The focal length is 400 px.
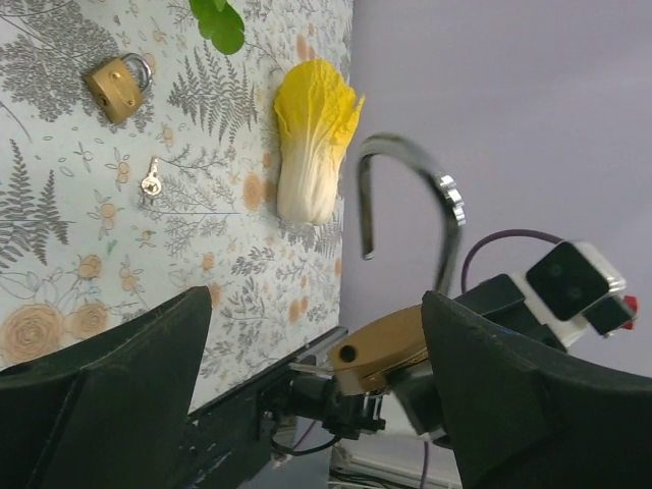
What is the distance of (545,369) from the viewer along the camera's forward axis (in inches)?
2.90

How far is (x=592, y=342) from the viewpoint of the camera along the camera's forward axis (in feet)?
2.355

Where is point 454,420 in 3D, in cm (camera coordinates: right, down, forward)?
(3.8, 4.8, 11.2)

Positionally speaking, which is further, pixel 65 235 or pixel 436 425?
pixel 65 235

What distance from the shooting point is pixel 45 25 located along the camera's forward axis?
24.8cm

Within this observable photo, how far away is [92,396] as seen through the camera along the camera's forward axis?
0.238 ft

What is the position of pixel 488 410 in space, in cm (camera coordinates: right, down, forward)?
(3.9, 3.7, 9.0)

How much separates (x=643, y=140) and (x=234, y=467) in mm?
829

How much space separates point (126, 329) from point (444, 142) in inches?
31.41

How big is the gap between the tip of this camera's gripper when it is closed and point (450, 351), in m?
0.054

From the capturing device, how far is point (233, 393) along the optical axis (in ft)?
1.564

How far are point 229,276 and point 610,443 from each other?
0.425 m

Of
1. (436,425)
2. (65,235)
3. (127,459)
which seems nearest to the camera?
(127,459)

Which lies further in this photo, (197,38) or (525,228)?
(525,228)

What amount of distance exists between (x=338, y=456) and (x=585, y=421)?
92.1 centimetres

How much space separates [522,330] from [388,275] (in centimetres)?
60.0

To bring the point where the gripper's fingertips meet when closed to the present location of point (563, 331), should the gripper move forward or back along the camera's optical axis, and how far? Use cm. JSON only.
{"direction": "forward", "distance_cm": 10.2}

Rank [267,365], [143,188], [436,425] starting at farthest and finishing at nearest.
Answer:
[267,365] → [143,188] → [436,425]

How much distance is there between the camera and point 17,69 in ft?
0.771

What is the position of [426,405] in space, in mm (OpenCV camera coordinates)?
(61, 89, 223)

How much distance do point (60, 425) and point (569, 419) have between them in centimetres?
8.1

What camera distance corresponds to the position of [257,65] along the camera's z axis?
487 millimetres

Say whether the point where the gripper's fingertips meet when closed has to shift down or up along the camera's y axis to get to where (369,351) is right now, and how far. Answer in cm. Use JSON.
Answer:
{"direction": "down", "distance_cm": 2.5}

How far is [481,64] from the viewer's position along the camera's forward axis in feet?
2.542

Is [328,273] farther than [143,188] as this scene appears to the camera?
Yes

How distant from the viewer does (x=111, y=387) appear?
0.080 m

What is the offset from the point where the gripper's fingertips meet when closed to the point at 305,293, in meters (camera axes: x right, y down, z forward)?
(-0.020, 0.058, 0.518)
